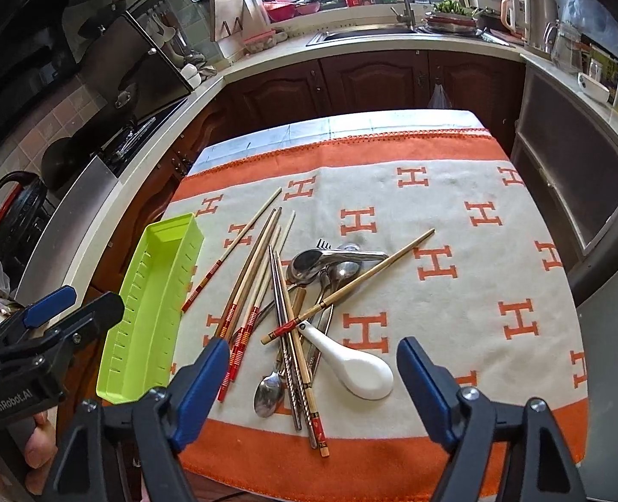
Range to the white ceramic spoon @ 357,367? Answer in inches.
That's 8.5 in.
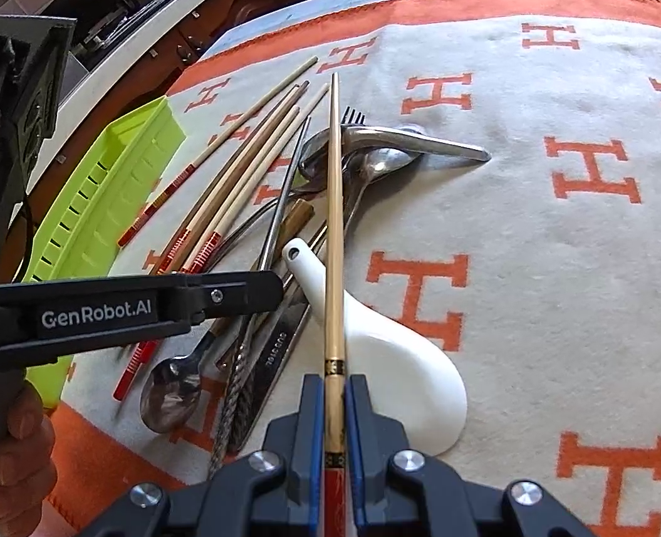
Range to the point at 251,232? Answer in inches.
That's 8.8 in.
